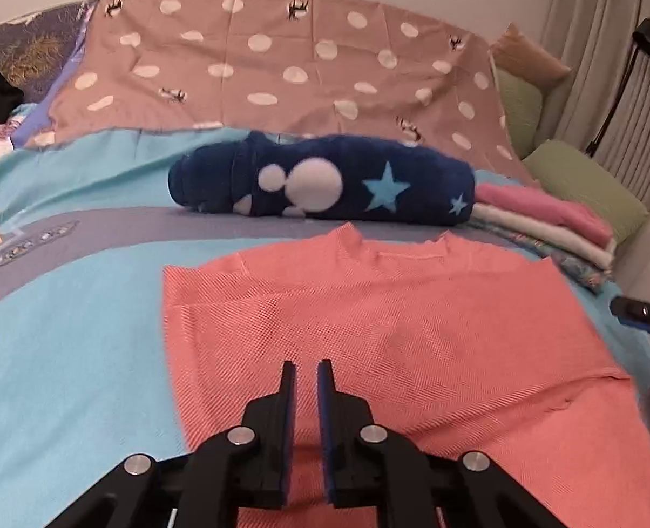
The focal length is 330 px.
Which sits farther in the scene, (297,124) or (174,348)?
(297,124)

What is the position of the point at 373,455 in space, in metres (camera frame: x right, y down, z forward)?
(0.012, 0.044, 0.067)

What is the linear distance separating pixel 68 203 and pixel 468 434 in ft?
1.77

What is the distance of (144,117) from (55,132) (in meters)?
0.21

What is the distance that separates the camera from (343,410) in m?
0.09

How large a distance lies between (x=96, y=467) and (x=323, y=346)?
0.481 ft

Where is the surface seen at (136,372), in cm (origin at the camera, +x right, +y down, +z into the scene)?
(-10.6, 6.0, 15.9)

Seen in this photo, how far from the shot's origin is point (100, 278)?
216 mm

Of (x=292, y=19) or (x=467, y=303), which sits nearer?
(x=467, y=303)

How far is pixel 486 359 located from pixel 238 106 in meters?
0.66

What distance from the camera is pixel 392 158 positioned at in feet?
1.16

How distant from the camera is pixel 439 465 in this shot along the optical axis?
0.218 feet

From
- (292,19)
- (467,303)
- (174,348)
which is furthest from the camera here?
(292,19)

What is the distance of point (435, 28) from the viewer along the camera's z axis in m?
0.95

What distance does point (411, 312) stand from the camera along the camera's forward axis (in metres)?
0.23

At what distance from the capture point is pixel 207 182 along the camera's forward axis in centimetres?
33.0

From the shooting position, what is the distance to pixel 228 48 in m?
0.76

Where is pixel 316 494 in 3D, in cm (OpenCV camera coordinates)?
(-0.3, 10.3, 12.3)

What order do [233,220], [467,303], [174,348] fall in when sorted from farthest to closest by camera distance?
[233,220] > [467,303] > [174,348]

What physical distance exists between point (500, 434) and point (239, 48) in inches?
39.11

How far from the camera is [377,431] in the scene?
0.242 ft

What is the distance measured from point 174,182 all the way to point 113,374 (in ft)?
0.76

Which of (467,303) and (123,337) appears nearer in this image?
(123,337)
